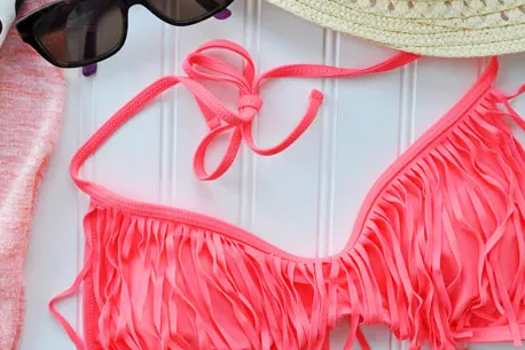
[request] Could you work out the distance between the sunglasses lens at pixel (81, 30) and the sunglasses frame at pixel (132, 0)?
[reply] 4 cm
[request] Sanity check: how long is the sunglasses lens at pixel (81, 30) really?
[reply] 5 cm
